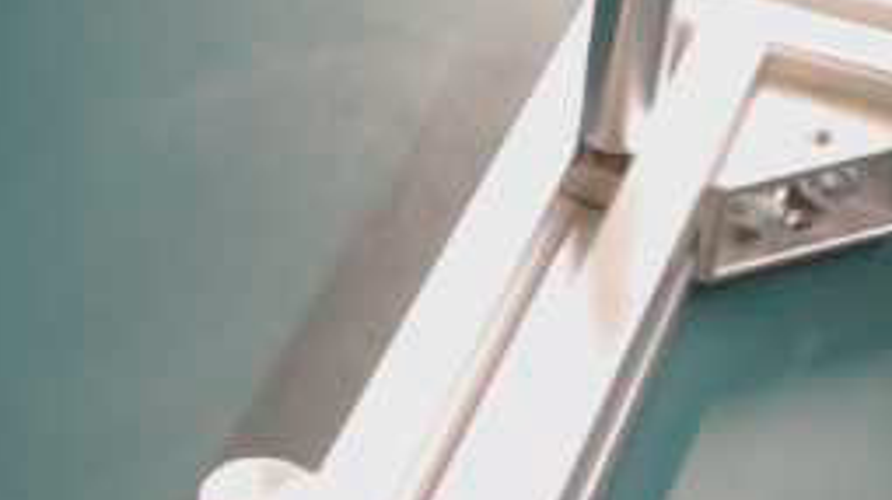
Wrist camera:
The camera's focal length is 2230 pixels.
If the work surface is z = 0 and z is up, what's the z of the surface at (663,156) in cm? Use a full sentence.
Relative to the work surface, the height of the surface at (663,156) is 1.9 centimeters.
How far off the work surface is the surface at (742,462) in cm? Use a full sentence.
Measured up from the work surface, the surface at (742,462) is at 0.0 centimeters.
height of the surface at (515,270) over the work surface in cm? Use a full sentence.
Measured up from the work surface, the surface at (515,270) is at 1.9 centimeters.
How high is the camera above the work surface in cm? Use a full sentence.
The camera is 22.4 centimeters above the work surface.
